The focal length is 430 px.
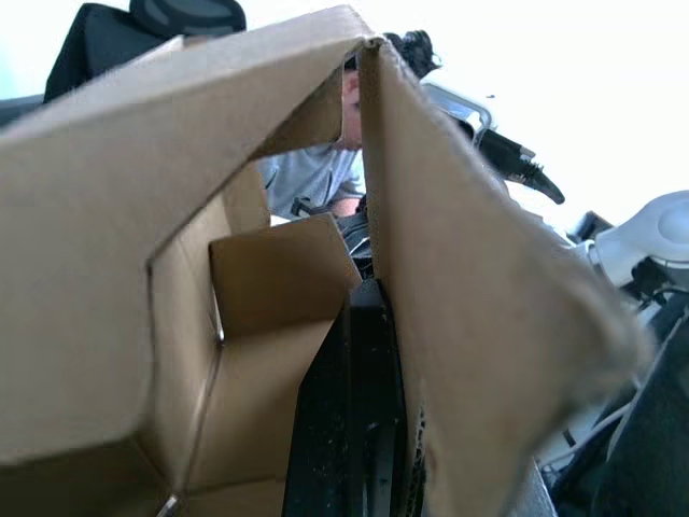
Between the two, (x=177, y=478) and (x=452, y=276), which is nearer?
(x=452, y=276)

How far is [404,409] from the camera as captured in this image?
61 millimetres

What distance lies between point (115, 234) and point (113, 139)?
1.4 cm

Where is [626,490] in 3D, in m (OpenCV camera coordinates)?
(0.207, 0.171, 0.307)

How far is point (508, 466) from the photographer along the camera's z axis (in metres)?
0.048

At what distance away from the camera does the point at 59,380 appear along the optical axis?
0.231 ft

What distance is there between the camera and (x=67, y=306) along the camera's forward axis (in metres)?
0.066

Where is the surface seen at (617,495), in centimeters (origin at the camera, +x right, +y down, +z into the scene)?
(20.4, 17.8, 31.2)

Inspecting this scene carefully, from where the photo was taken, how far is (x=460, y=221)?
5.4 centimetres

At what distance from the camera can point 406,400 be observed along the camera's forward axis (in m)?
0.064

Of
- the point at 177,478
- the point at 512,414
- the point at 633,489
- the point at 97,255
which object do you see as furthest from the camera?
the point at 633,489

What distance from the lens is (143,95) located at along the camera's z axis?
2.50 inches

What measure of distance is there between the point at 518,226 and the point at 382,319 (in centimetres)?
3.4

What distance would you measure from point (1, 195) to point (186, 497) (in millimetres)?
69

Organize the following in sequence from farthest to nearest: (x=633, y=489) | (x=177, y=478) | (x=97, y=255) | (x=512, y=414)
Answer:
(x=633, y=489)
(x=177, y=478)
(x=97, y=255)
(x=512, y=414)

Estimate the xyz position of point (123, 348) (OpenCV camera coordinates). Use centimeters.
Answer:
(-3.5, 1.4, 6.6)

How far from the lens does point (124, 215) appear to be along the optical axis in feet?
0.207

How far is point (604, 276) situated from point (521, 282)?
1.196ft

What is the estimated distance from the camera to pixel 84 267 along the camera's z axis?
0.065 meters

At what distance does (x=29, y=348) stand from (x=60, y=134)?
0.115 feet

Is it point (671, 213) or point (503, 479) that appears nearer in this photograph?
point (503, 479)

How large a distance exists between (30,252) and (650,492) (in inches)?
15.13

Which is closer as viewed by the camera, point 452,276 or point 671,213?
point 452,276
